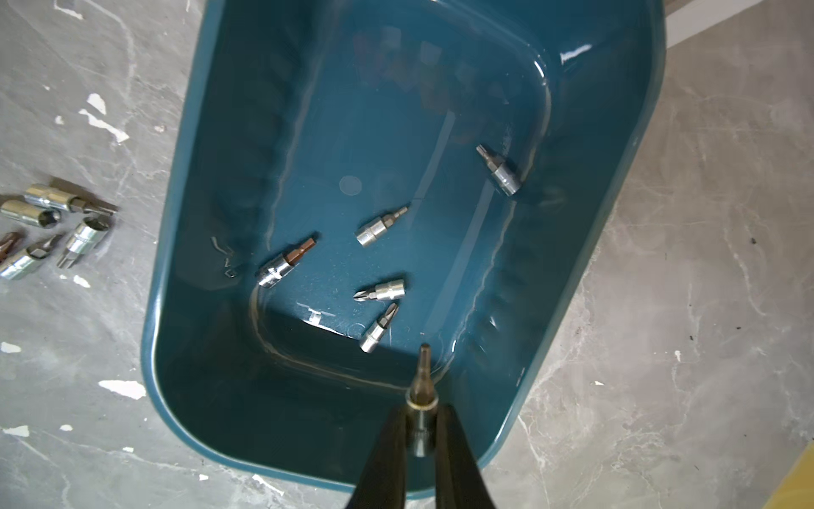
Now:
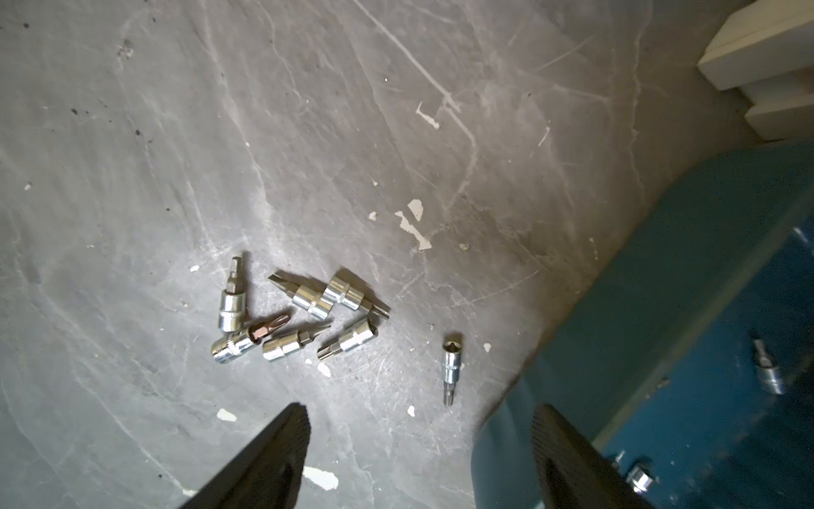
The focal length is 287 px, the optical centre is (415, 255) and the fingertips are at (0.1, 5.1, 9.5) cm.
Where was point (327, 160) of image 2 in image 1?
out of view
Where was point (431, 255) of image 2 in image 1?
[132, 144]
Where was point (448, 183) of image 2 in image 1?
[116, 69]
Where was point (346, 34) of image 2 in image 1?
out of view
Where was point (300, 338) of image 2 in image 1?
[32, 252]
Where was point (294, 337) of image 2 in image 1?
[23, 251]
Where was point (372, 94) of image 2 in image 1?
out of view
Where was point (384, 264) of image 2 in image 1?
[92, 165]
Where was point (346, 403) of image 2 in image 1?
[116, 309]
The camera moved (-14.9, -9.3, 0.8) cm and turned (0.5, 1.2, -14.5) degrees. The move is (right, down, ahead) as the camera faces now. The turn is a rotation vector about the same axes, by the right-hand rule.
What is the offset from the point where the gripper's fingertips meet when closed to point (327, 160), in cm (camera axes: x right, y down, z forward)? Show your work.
Same point in image 1: out of view, so can't triangulate
Depth ≈ 13.4 cm
Right of the camera ≈ -4.1 cm
Down from the camera ≈ -4.1 cm
Offset = (right, down, depth) - fingertips = (-4.1, -4.1, 13.4) - (0.1, 5.1, 9.5) = (-4.2, -9.2, 3.9) cm
Between the fingers? no
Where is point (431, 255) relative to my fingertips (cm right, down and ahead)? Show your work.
Same point in image 1: (132, 144)
Lens distortion: small
Without the rotation = (132, 144) rotated by (-0.5, -1.2, 14.5) degrees = (159, 76)
Disparity in x = 159 - 431 = -272 px
Pixels from centre = 159 - 415 = -256 px
Depth = (focal length * move right - pixels from centre * move ahead) / disparity = (287 * (-14.9) - (-256) * 0.8) / (-272) = (-4276.3 - (-204.8)) / (-272) = -4071.5 / (-272) = 15.0 cm
Right of the camera = (x - centre x) * depth / focal length = (431 - 415) * 15.0 / 287 = 0.8 cm
Down from the camera = (y - centre y) * depth / focal length = (255 - 255) * 15.0 / 287 = 0.0 cm
Offset = (right, down, depth) - fingertips = (0.8, 0.0, 15.0) - (0.1, 5.1, 9.5) = (0.7, -5.1, 5.5) cm
Between the fingers? no
